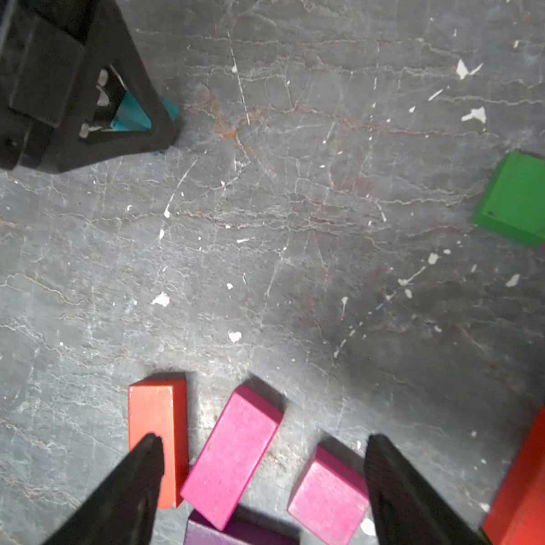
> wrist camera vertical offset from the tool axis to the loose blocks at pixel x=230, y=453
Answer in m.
0.060m down
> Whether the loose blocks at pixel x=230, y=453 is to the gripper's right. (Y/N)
N
